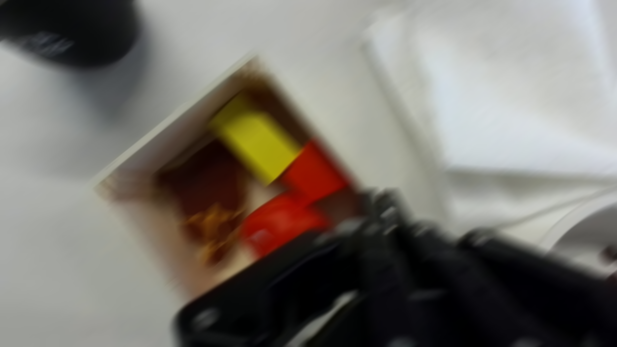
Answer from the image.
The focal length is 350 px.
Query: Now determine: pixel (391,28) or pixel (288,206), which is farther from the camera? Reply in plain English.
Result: In this photo, of pixel (391,28) and pixel (288,206), the more distant one is pixel (391,28).
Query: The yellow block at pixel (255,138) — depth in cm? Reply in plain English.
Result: In camera coordinates, the yellow block at pixel (255,138) has a depth of 24.1 cm.
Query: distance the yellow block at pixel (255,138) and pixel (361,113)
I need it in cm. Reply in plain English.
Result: The estimated distance from pixel (361,113) to the yellow block at pixel (255,138) is 8.4 cm.
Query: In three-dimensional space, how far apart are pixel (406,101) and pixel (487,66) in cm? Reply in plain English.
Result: Pixel (487,66) lies at a distance from pixel (406,101) of about 6.2 cm.
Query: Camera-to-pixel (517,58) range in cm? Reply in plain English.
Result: The camera is separated from pixel (517,58) by 25.1 cm.
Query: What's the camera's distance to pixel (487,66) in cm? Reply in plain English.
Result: The estimated depth of pixel (487,66) from the camera is 25.3 cm.
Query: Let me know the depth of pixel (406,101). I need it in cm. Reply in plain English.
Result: From where the picture was taken, pixel (406,101) is about 25.4 cm away.
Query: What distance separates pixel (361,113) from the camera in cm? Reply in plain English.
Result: From the viewpoint of this photo, pixel (361,113) is 26.9 cm away.
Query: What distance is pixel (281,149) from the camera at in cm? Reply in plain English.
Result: Seen from the camera, pixel (281,149) lies at a depth of 24.0 cm.
